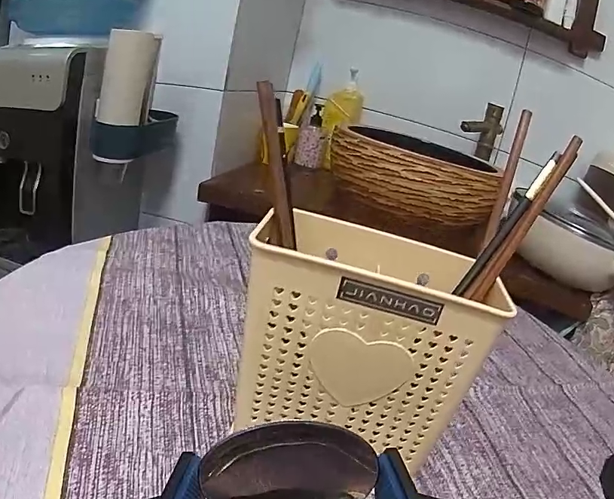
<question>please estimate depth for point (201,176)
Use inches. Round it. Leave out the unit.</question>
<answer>37</answer>
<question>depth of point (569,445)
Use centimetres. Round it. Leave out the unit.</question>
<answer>36</answer>
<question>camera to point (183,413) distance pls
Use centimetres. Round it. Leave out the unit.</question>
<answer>31</answer>
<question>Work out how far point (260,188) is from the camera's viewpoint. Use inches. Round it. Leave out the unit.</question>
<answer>36</answer>
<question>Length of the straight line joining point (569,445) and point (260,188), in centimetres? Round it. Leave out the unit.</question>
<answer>72</answer>
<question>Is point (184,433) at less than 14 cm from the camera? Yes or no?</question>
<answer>no</answer>
